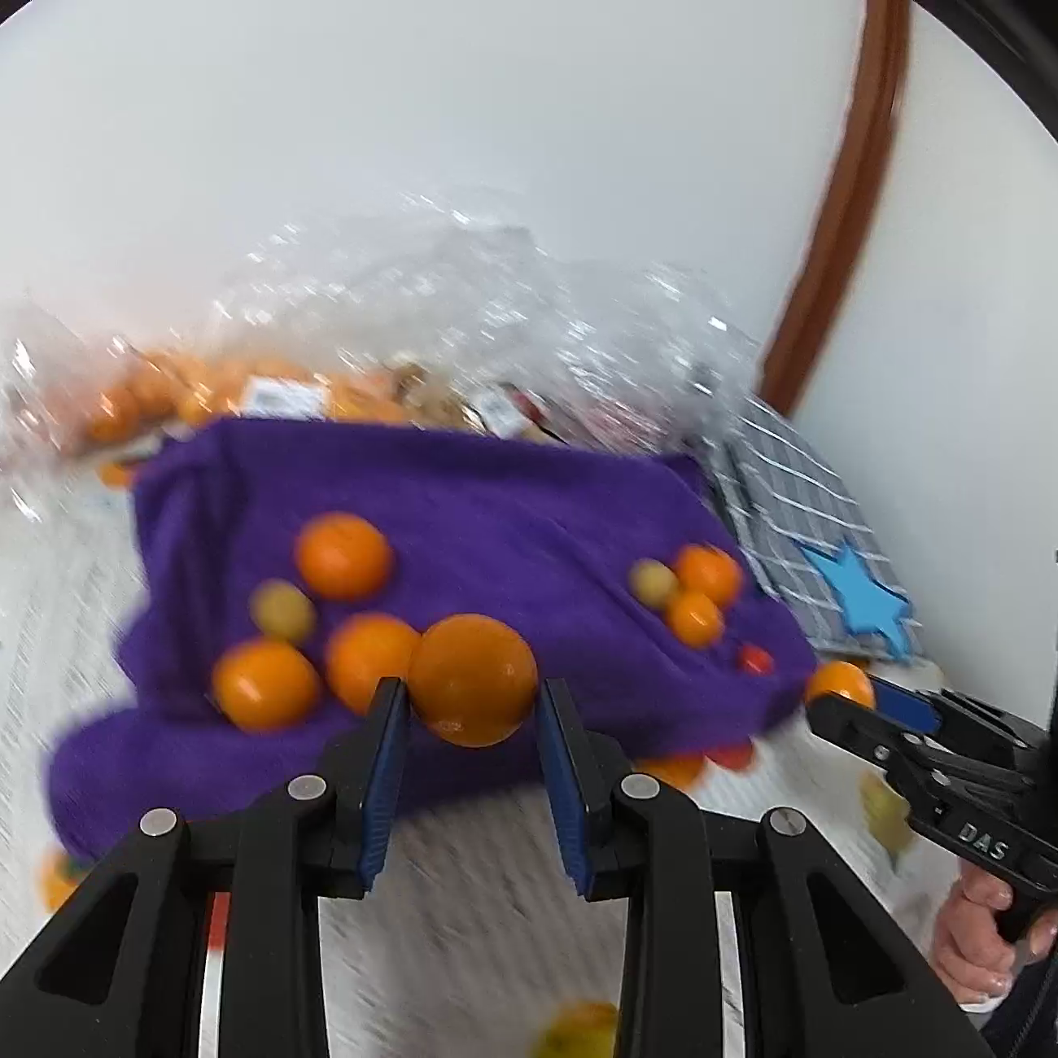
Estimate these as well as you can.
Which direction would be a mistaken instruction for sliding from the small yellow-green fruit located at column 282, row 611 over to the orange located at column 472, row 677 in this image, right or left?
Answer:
left
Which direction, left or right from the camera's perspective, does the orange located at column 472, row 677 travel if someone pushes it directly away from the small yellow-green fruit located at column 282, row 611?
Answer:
right
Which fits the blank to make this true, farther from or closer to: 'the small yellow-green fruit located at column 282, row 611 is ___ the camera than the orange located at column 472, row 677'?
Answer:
farther from
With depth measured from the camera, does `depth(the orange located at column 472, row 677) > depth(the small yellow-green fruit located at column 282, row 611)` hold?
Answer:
no
